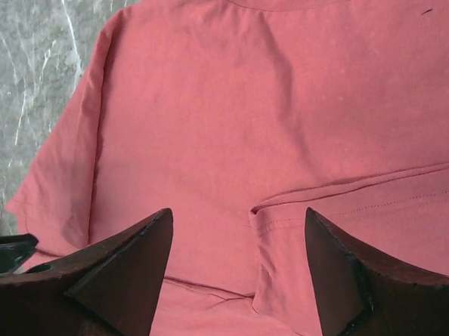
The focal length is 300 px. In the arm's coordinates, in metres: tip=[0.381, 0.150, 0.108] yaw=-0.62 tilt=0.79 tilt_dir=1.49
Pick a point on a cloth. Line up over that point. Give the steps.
Cloth: at (237, 115)
Spot straight below the gripper: (297, 180)
Gap right in the image ≈ -0.052 m
Gap up in the image ≈ 0.049 m
Image right, in the arm's axes = (cos(yaw), sin(yaw)) = (cos(-0.62), sin(-0.62)) = (0.814, -0.581)
Image up, in the arm's axes = (-sin(yaw), cos(yaw)) = (0.581, 0.814)
Move = gap right · image right + gap up · image up = -0.052 · (0.814, -0.581) + 0.049 · (0.581, 0.814) = (-0.014, 0.070) m
New position = tip + move = (0.381, 0.150) + (-0.014, 0.070) = (0.367, 0.220) m
Distance to move = √((-0.014)² + 0.070²) = 0.071 m
Lined up before moving (within 0.02 m)? 0.071 ≥ 0.02, so no
